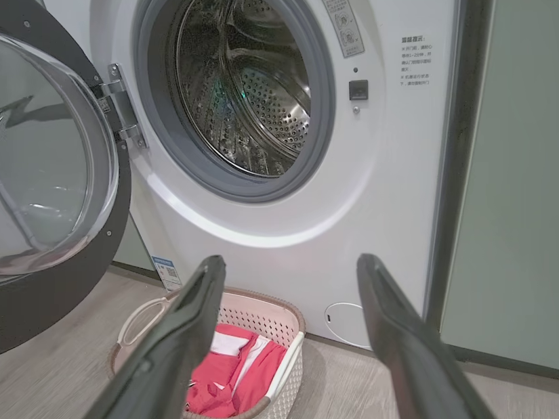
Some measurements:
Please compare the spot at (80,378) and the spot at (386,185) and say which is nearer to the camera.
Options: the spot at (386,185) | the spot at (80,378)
the spot at (386,185)
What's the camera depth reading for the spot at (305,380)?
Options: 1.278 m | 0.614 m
0.614 m
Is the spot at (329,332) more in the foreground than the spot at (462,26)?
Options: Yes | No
No
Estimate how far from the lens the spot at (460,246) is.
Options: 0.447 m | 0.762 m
0.447 m
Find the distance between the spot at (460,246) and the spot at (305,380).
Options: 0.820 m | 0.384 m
0.384 m
